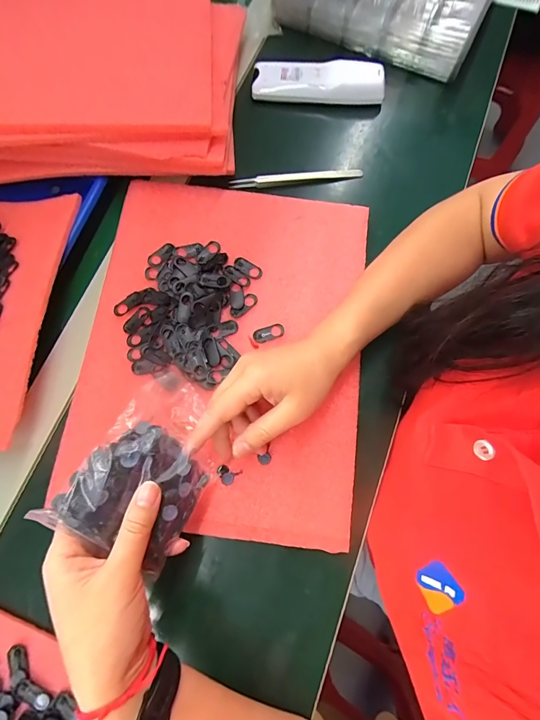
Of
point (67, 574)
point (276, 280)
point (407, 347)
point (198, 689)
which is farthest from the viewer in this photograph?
point (276, 280)

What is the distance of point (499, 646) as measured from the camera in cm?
16.1

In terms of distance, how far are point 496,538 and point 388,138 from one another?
0.436 metres

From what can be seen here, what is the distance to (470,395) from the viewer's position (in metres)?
0.229

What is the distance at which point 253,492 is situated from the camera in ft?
1.039

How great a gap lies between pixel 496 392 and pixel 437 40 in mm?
441

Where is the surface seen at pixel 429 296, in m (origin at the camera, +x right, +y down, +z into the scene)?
(0.149, -0.059, 0.335)

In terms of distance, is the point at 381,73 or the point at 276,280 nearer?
the point at 276,280

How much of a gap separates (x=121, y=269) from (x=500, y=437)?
0.358 metres

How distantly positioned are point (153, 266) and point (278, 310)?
13.7cm

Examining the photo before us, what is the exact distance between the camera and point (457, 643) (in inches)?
7.22

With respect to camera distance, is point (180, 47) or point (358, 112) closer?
point (180, 47)

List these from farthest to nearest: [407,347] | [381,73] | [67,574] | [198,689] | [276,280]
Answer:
1. [381,73]
2. [276,280]
3. [407,347]
4. [198,689]
5. [67,574]

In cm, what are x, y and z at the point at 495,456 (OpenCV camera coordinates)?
(12.7, 5.4, 20.1)

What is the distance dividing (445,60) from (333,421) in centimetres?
45.1

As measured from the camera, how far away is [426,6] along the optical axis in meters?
0.424

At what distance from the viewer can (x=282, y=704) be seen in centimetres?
28.1

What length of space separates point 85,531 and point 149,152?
0.342 metres

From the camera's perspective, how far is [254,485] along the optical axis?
1.044 ft

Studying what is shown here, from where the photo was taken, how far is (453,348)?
12.66 inches

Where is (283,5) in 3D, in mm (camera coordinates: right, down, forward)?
(18, -465, 470)

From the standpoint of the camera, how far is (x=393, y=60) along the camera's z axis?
0.452 metres

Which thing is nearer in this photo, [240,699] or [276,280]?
[240,699]
